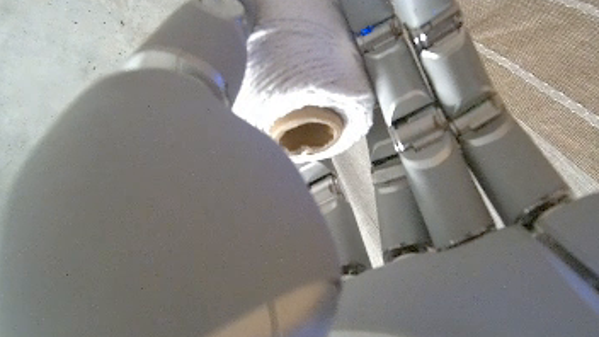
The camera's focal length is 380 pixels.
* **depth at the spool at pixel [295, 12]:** 4.7 in
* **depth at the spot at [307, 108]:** 4.5 in
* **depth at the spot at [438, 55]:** 4.2 in
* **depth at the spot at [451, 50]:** 4.2 in
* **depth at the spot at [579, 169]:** 17.6 in
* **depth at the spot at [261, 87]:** 4.4 in
